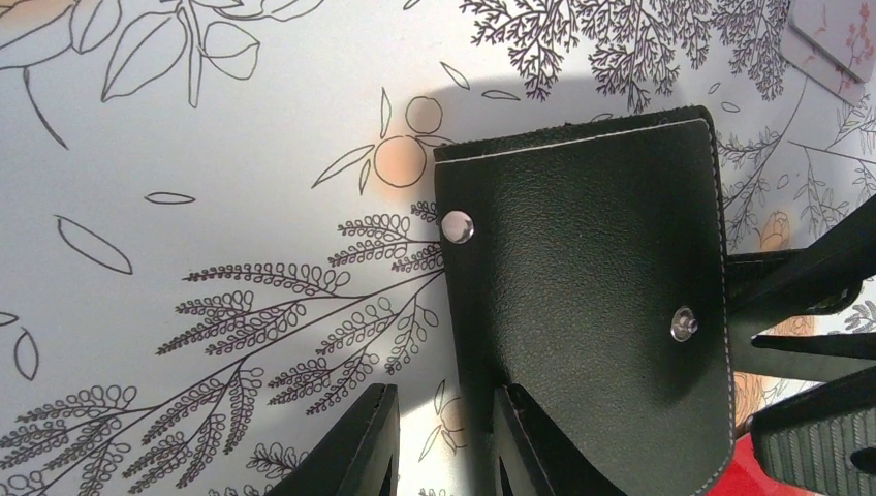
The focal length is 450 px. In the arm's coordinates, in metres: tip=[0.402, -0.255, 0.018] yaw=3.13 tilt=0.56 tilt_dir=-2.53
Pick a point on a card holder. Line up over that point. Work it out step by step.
Card holder: at (585, 268)
Going straight down, the gripper lands at: (431, 392)
Error right in the image ≈ 0.031 m
Error up in the image ≈ 0.028 m
Image right, in the arm's axes = (cos(yaw), sin(yaw)) = (cos(3.13), sin(3.13)) = (-1.000, 0.012)
Image up, in the arm's axes = (-sin(yaw), cos(yaw)) = (-0.012, -1.000)
Move = error right * image right + error up * image up = 0.031 * (-1.000, 0.012) + 0.028 * (-0.012, -1.000) = (-0.031, -0.028) m
New position = tip + move = (0.402, -0.255) + (-0.031, -0.028) = (0.371, -0.283) m
Length of the move = sqrt((-0.031)^2 + (-0.028)^2) = 0.042 m
Lined up before moving (within 0.02 m)? 0.042 >= 0.02, so no
